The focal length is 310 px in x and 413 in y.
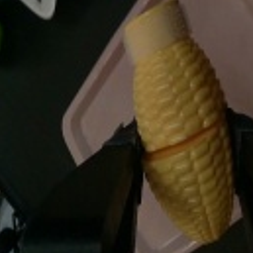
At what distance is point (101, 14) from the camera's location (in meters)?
0.274

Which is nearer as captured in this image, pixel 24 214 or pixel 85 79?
pixel 85 79

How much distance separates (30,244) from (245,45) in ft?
0.588

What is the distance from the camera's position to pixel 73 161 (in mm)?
343

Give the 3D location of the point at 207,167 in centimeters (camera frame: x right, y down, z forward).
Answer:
(3.0, 1.1, 11.3)

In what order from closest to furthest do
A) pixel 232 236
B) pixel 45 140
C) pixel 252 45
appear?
pixel 252 45 → pixel 232 236 → pixel 45 140

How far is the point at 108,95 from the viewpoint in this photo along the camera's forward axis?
291mm

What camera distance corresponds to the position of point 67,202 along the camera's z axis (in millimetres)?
85

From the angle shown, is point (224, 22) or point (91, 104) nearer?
point (224, 22)

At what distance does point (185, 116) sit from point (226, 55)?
0.123 metres

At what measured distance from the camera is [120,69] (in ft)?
0.906

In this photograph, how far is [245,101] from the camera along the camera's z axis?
0.217m

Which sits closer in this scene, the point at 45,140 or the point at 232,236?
the point at 232,236

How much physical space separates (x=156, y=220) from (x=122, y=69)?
0.110m

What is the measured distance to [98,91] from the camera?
29.7 cm

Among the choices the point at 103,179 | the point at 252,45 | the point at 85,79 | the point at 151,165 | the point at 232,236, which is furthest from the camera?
the point at 85,79

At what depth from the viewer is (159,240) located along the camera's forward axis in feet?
0.977

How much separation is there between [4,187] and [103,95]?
212 mm

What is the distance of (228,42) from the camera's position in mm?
214

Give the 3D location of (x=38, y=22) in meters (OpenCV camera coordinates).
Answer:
(-0.089, -0.079, 0.321)

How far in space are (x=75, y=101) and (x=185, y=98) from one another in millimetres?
212

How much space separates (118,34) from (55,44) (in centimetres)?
8.7

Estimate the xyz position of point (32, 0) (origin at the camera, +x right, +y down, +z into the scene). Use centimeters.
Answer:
(-8.4, -8.5, 28.3)
